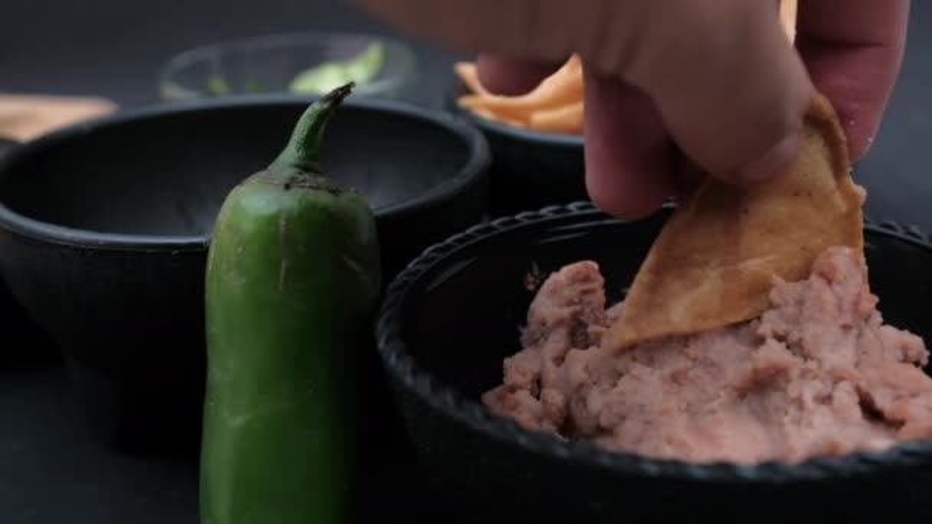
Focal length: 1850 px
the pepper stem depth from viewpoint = 17 inches
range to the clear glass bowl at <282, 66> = 31 inches
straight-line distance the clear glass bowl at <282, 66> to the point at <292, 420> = 16 inches
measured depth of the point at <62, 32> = 38 inches
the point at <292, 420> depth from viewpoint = 16 inches
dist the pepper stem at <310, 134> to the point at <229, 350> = 2 inches
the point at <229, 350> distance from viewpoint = 16 inches
